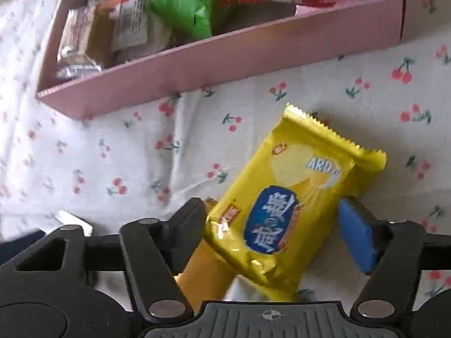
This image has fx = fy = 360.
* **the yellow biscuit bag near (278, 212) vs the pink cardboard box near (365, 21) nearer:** yellow biscuit bag
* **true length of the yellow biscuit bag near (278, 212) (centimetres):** 7.1
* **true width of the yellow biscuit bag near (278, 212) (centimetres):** 4.5
